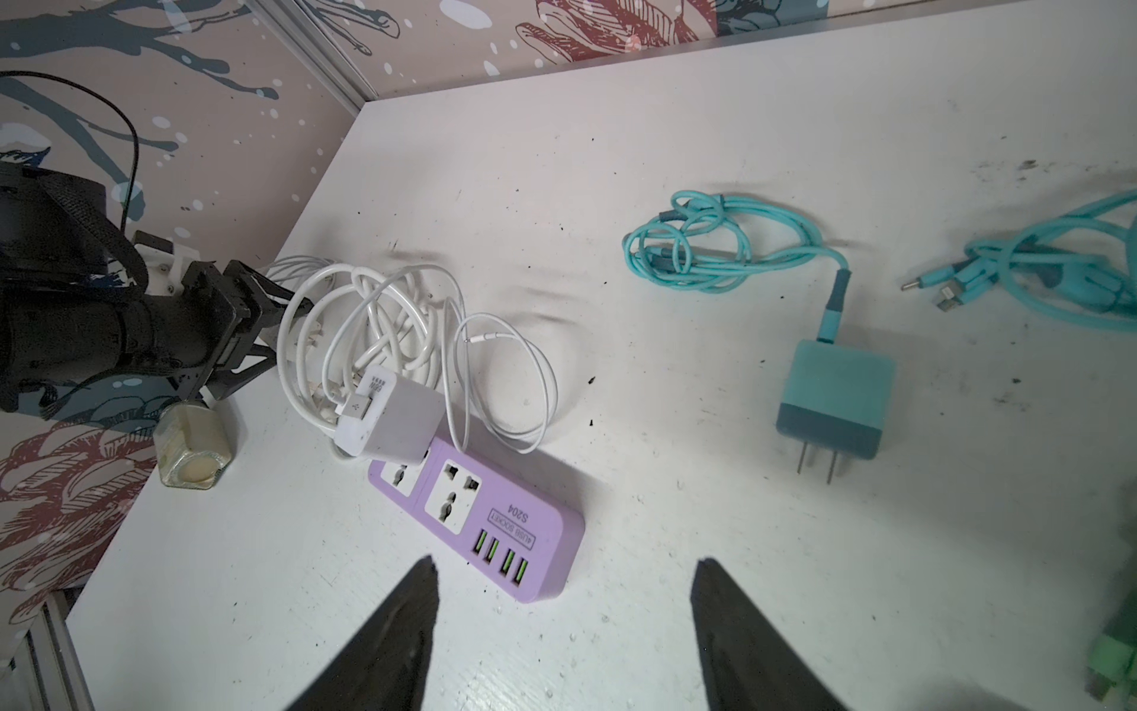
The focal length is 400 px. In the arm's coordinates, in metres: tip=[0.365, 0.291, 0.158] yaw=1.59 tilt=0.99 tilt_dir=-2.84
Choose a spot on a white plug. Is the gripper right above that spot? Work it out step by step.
White plug: at (392, 410)
Spot straight below the gripper: (675, 573)
Error right in the image ≈ -0.144 m
Error up in the image ≈ 0.081 m
Image right, in the arm's axes = (cos(yaw), sin(yaw)) = (cos(1.59), sin(1.59)) = (-0.019, 1.000)
Image up, in the arm's axes = (-sin(yaw), cos(yaw)) = (-1.000, -0.019)
Move = error right × image right + error up × image up = -0.144 × (-0.019, 1.000) + 0.081 × (-1.000, -0.019) = (-0.078, -0.146) m
Goal = tip + move = (0.365, 0.291) + (-0.078, -0.146) = (0.287, 0.145) m
Distance to move = √((-0.078)² + (-0.146)²) = 0.166 m
Lined up (within 0.02 m)? 0.166 ≥ 0.02, so no
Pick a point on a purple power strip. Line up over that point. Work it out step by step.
Purple power strip: at (515, 531)
Spot straight below the gripper: (675, 573)
Error right in the image ≈ -0.082 m
Error up in the image ≈ 0.020 m
Image right, in the arm's axes = (cos(yaw), sin(yaw)) = (cos(1.59), sin(1.59)) = (-0.019, 1.000)
Image up, in the arm's axes = (-sin(yaw), cos(yaw)) = (-1.000, -0.019)
Move = error right × image right + error up × image up = -0.082 × (-0.019, 1.000) + 0.020 × (-1.000, -0.019) = (-0.018, -0.082) m
Goal = tip + move = (0.365, 0.291) + (-0.018, -0.082) = (0.347, 0.209) m
Distance to move = √((-0.018)² + (-0.082)²) = 0.084 m
Lined up to begin with (within 0.02 m)? 0.084 ≥ 0.02, so no
